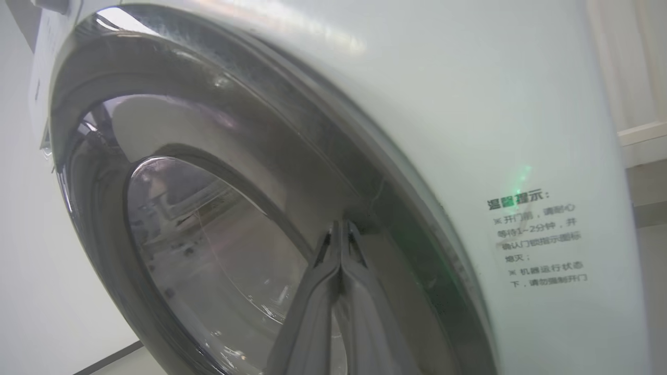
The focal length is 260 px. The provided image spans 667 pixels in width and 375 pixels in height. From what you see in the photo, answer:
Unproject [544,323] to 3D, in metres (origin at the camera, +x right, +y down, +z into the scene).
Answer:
(0.113, 0.061, 0.130)

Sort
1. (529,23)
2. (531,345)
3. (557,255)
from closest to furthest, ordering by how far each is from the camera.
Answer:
(529,23) < (557,255) < (531,345)

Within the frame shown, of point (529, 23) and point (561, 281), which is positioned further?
point (561, 281)

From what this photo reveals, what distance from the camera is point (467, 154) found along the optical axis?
112 millimetres

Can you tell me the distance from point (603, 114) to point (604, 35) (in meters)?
0.026

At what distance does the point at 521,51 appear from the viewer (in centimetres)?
8.8

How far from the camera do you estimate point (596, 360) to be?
0.124m

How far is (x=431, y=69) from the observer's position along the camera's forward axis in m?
0.104

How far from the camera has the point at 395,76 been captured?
0.369 ft

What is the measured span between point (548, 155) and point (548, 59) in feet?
0.115

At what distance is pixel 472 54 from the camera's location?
0.095 meters

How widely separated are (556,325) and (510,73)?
128mm

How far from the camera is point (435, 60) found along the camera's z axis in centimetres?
10.2

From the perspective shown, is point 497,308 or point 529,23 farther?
point 497,308

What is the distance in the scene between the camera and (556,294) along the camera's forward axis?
12.0 cm

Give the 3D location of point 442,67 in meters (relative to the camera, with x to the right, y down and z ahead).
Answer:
(0.045, -0.057, 0.102)

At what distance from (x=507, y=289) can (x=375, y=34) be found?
0.142m

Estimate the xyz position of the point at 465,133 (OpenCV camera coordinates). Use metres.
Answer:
(0.058, -0.033, 0.110)

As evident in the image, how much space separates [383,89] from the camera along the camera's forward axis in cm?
12.1

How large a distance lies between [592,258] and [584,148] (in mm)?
50

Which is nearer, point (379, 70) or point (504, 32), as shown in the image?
point (504, 32)

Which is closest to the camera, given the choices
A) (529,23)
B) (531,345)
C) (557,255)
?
(529,23)
